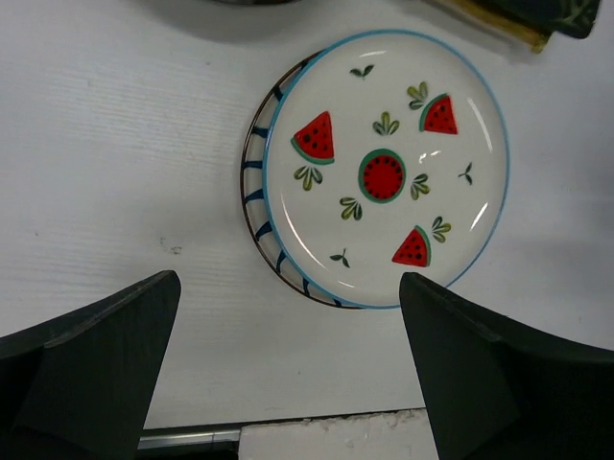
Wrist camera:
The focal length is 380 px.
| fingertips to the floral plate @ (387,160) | 17 centimetres |
